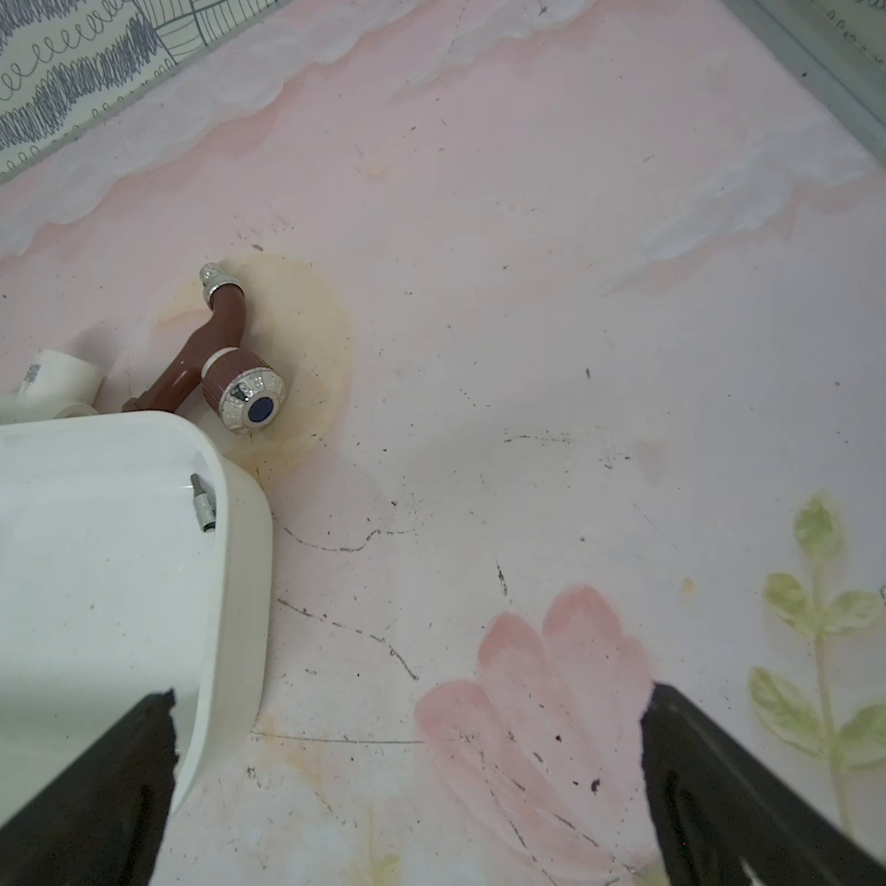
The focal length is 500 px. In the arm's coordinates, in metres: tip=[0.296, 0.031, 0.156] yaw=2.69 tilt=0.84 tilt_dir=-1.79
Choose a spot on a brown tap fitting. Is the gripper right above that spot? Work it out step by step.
Brown tap fitting: pixel (231, 361)
Spot straight below the gripper: (485, 665)
Gap right in the image ~ -0.123 m
Gap up in the image ~ 0.138 m
Image right, in the arm's axes = (cos(yaw), sin(yaw)) = (cos(2.69), sin(2.69)) = (-0.900, 0.436)
Image up, in the arm's axes = (-sin(yaw), cos(yaw)) = (-0.436, -0.900)
Move = gap right * image right + gap up * image up = -0.123 * (-0.900, 0.436) + 0.138 * (-0.436, -0.900) = (0.051, -0.178) m
New position = tip + move = (0.296, 0.031) + (0.051, -0.178) = (0.347, -0.147) m
Length of the move = sqrt(0.051**2 + (-0.178)**2) = 0.185 m
Lined up (within 0.02 m)? 0.185 >= 0.02, so no
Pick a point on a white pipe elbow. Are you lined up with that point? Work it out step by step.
White pipe elbow: pixel (54, 384)
Spot straight below the gripper: (485, 665)
Gap right in the image ~ -0.242 m
Gap up in the image ~ 0.138 m
Image right, in the arm's axes = (cos(yaw), sin(yaw)) = (cos(2.69), sin(2.69)) = (-0.900, 0.436)
Image up, in the arm's axes = (-sin(yaw), cos(yaw)) = (-0.436, -0.900)
Move = gap right * image right + gap up * image up = -0.242 * (-0.900, 0.436) + 0.138 * (-0.436, -0.900) = (0.158, -0.230) m
New position = tip + move = (0.296, 0.031) + (0.158, -0.230) = (0.454, -0.199) m
Length of the move = sqrt(0.158**2 + (-0.230)**2) = 0.279 m
Lined up (within 0.02 m)? 0.279 >= 0.02, so no
